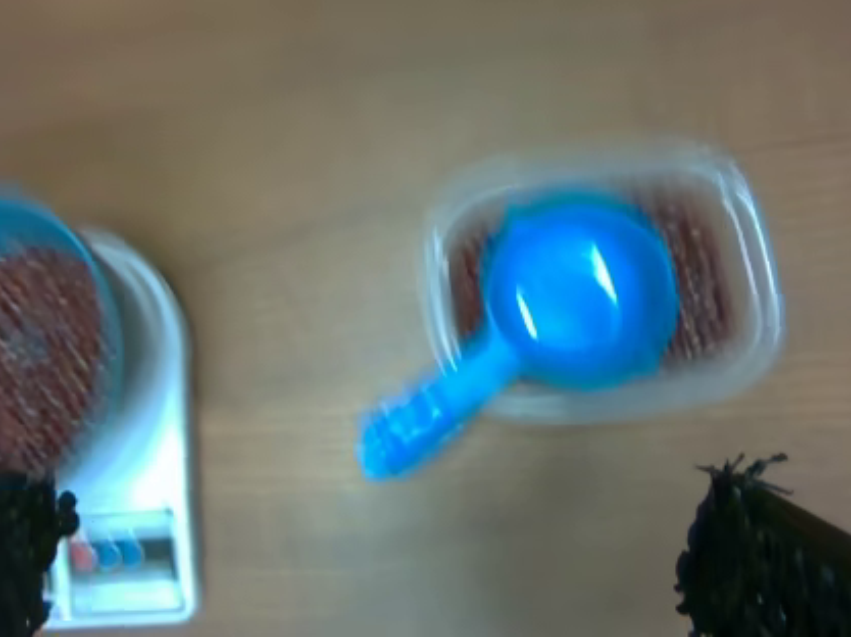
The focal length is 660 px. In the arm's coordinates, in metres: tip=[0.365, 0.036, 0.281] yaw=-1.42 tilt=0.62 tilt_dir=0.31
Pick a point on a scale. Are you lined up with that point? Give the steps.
Scale: pixel (125, 574)
Spot straight below the gripper: (433, 429)
Error right in the image ≈ -0.174 m
Error up in the image ≈ -0.085 m
Image right, in the arm's axes = (cos(yaw), sin(yaw)) = (cos(-1.42), sin(-1.42)) = (0.150, -0.989)
Image up, in the arm's axes = (-sin(yaw), cos(yaw)) = (0.989, 0.150)
Move = error right · image right + error up · image up = -0.174 · (0.150, -0.989) + (-0.085) · (0.989, 0.150) = (-0.110, 0.159) m
Goal = tip + move = (0.365, 0.036) + (-0.110, 0.159) = (0.255, 0.195) m
Length of the move = √((-0.110)² + 0.159²) = 0.193 m
Lined up (within 0.02 m)? 0.193 ≥ 0.02, so no
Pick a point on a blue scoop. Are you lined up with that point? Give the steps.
Blue scoop: pixel (578, 278)
Spot straight below the gripper: (433, 429)
Error right in the image ≈ 0.067 m
Error up in the image ≈ 0.069 m
Image right, in the arm's axes = (cos(yaw), sin(yaw)) = (cos(-1.42), sin(-1.42)) = (0.150, -0.989)
Image up, in the arm's axes = (-sin(yaw), cos(yaw)) = (0.989, 0.150)
Move = error right · image right + error up · image up = 0.067 · (0.150, -0.989) + 0.069 · (0.989, 0.150) = (0.078, -0.056) m
Goal = tip + move = (0.365, 0.036) + (0.078, -0.056) = (0.443, -0.020) m
Length of the move = √(0.078² + (-0.056)²) = 0.096 m
Lined up (within 0.02 m)? 0.096 ≥ 0.02, so no
